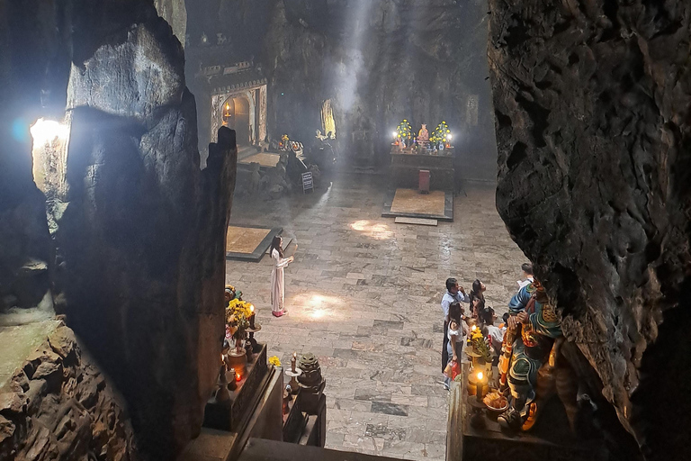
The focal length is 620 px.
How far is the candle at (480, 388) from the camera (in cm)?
774.6
